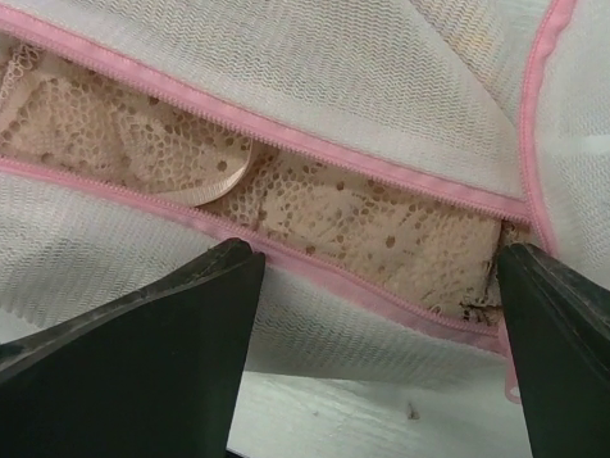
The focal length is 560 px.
left or right of the gripper, the bag seen at column 180, row 63?
Confirmed: left.

how far ahead along the gripper direction is the bag seen at column 180, row 63
0.024 metres more.

